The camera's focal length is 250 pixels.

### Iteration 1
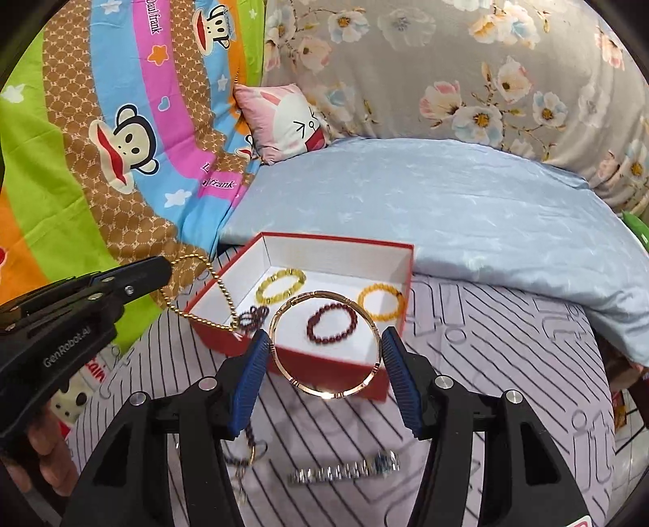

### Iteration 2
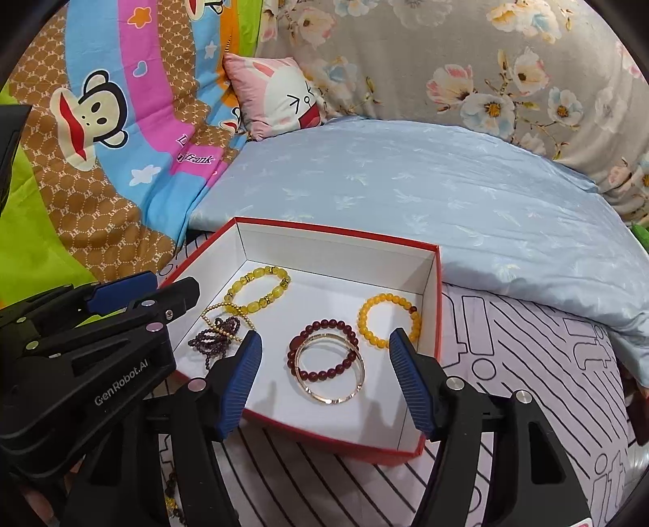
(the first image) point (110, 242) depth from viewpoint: 0.316 m
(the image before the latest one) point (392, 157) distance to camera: 0.776 m

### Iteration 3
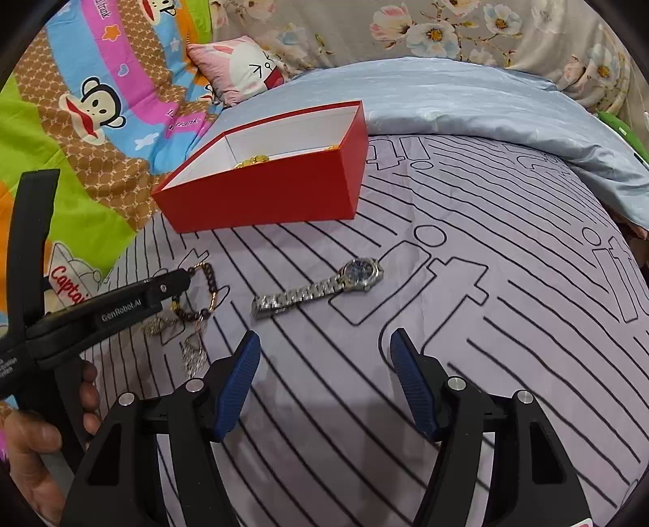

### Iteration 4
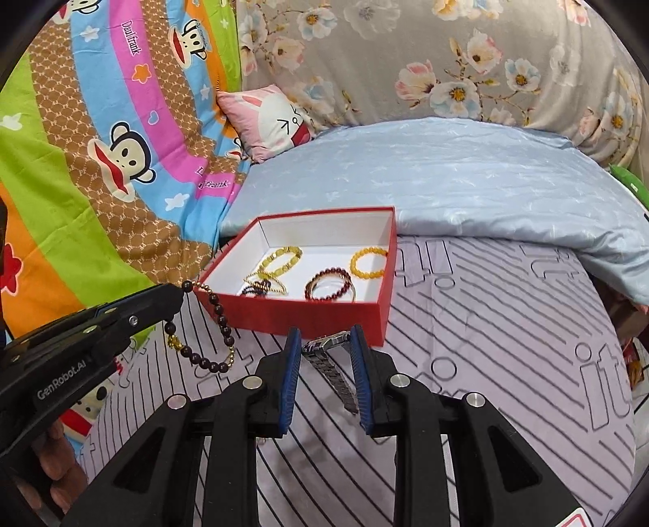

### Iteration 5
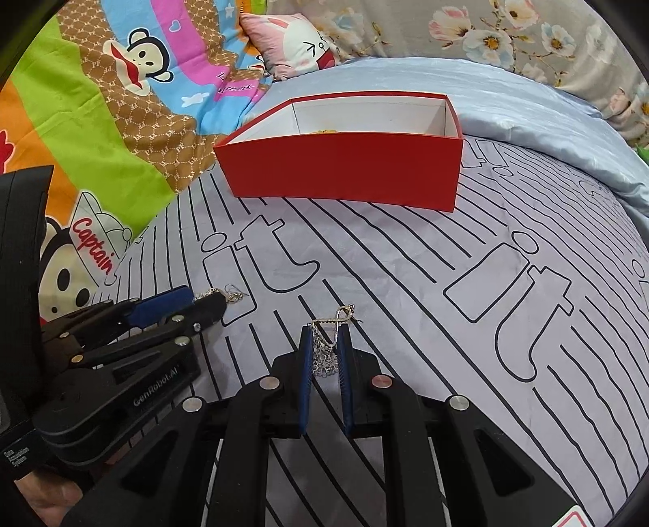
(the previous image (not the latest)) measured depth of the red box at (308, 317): 0.240 m
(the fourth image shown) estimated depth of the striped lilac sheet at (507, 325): 0.217 m
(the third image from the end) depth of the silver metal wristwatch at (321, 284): 0.172 m
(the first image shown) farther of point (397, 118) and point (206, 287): point (397, 118)
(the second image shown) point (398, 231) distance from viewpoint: 0.294 m
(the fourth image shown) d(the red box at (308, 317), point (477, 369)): 0.173 m
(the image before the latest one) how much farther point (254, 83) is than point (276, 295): 0.522 m
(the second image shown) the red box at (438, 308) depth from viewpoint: 0.169 m
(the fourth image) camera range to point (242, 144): 0.848 m
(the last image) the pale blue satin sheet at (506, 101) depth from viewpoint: 0.330 m
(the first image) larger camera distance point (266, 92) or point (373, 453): point (266, 92)
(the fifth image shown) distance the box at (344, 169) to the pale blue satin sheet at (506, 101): 0.480 m
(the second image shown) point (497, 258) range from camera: 0.243 m
